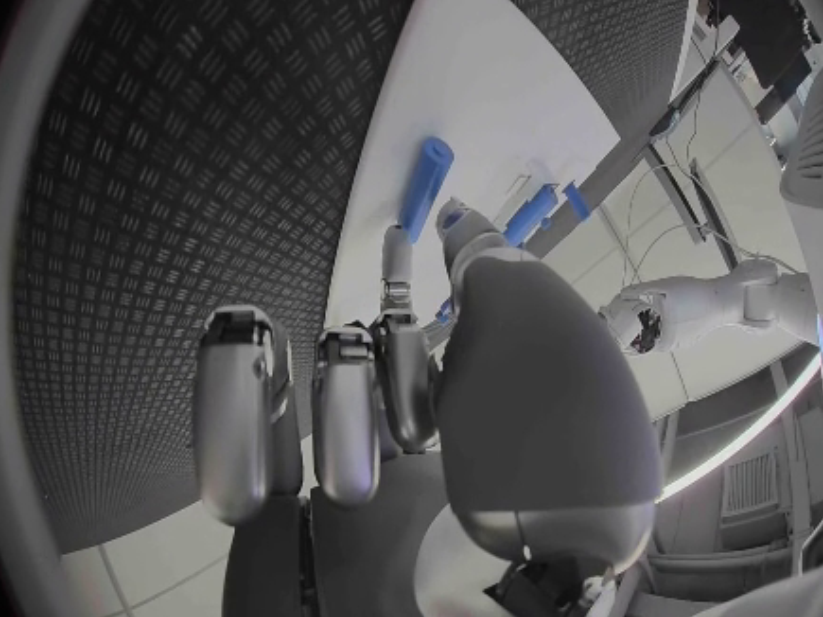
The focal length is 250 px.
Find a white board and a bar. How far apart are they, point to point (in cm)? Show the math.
White board: at (468, 52), depth ~ 7.7 cm
Bar: at (424, 188), depth ~ 10.9 cm
Difference across the image ~ 3.8 cm
Depth difference = 10.9 - 7.7 = 3.2 cm
Total distance = sqrt(difference across the image**2 + depth difference**2) = sqrt(3.8**2 + 3.2**2) = 5.0 cm
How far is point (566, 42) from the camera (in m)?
0.098
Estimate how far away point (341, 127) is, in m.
0.079
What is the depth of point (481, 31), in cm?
7.2
